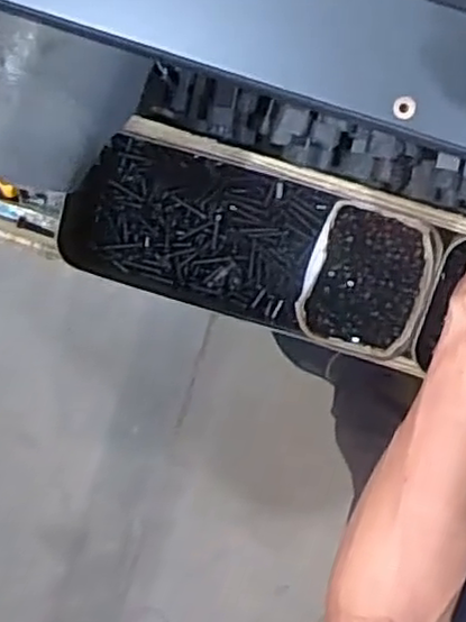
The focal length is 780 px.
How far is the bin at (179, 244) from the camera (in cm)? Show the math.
Edges: (64, 200), (305, 269)
True size ~ 21.9 cm
Apparent size = sqrt((305 - 64)**2 + (269 - 200)**2) = 251 px
Distance from the camera = focal length * true size / apparent size = 780 * 21.9 / 251 = 68.1 cm
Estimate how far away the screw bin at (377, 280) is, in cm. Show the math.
Edges: (386, 209), (339, 351)
True size ~ 12.8 cm
Apparent size = sqrt((386 - 339)**2 + (351 - 209)**2) = 150 px
Distance from the camera = focal length * true size / apparent size = 780 * 12.8 / 150 = 66.6 cm
